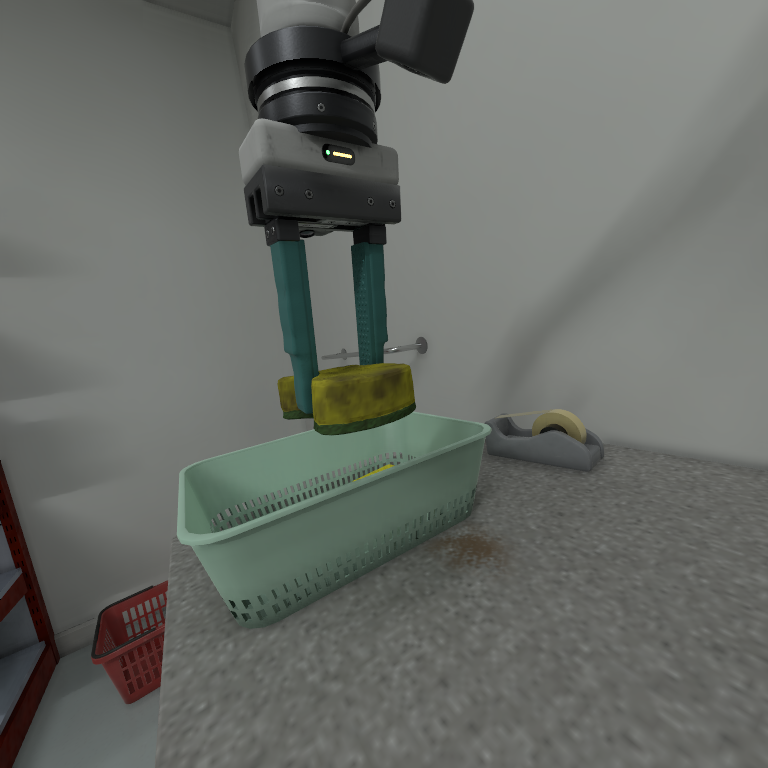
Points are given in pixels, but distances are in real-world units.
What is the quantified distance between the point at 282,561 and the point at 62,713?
1.674 metres

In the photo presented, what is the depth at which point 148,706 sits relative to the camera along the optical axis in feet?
3.682

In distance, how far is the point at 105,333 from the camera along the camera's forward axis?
4.719ft

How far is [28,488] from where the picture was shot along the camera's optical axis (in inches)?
52.38

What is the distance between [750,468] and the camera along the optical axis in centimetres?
38.0

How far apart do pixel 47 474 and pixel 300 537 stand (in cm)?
171.6

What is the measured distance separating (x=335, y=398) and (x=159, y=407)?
170.3 centimetres

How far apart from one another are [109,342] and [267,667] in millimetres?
1684

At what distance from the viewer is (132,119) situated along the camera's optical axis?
1.464 m

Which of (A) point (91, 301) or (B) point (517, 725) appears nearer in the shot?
(B) point (517, 725)

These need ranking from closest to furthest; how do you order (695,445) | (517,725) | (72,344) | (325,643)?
(517,725) → (325,643) → (695,445) → (72,344)

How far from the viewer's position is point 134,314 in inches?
58.56

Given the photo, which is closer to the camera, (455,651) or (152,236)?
(455,651)

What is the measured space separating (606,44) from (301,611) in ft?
2.346

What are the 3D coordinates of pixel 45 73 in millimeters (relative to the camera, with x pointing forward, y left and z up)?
(1322, 1332, 1222)

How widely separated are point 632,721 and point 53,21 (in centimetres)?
244.3

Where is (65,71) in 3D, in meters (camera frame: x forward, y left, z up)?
(1.351, 1.281, 1.257)

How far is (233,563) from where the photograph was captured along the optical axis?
0.776ft

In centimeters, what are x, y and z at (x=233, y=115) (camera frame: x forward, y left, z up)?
(166.7, 74.7, 133.3)

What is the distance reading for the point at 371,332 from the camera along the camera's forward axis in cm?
21.9

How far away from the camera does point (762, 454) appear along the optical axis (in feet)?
1.227

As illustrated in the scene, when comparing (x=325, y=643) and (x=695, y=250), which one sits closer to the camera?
(x=325, y=643)

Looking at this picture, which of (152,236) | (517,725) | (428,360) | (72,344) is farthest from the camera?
(152,236)
